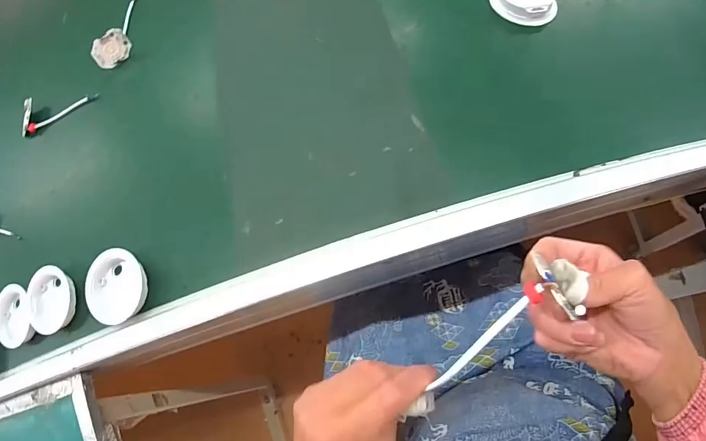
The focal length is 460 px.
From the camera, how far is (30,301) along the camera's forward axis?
415 mm

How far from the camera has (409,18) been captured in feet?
1.477

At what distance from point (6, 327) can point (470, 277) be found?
2.071 ft

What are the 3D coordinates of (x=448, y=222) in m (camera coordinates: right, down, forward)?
(0.079, 0.001, 0.374)

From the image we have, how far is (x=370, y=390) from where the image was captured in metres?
0.258

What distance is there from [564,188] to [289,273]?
24.8 centimetres

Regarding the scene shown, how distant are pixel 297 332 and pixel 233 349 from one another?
0.672ft

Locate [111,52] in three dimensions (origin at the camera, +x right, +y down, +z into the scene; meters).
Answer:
(-0.297, -0.225, 0.490)

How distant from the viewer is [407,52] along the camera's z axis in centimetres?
44.1

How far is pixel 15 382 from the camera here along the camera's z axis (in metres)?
0.416

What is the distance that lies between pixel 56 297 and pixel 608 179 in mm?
562

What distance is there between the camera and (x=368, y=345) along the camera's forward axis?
0.558 meters

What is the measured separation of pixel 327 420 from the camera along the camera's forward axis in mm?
251

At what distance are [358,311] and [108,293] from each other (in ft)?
1.050

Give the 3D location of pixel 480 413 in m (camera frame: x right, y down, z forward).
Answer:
(0.126, 0.186, 0.406)

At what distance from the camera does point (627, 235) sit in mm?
974

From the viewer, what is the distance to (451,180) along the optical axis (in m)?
0.393
